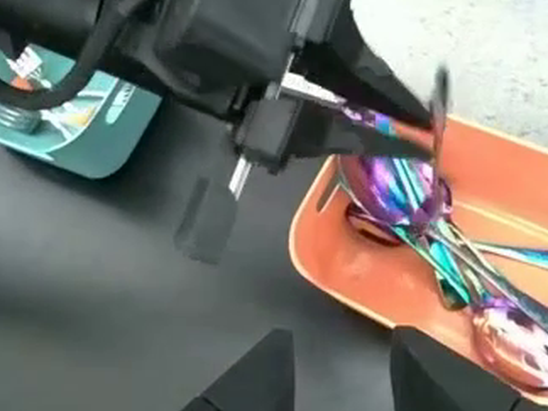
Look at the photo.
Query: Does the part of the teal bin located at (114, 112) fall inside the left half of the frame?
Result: Yes
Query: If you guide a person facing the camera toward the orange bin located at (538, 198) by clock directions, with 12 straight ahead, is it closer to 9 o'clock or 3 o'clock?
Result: 9 o'clock
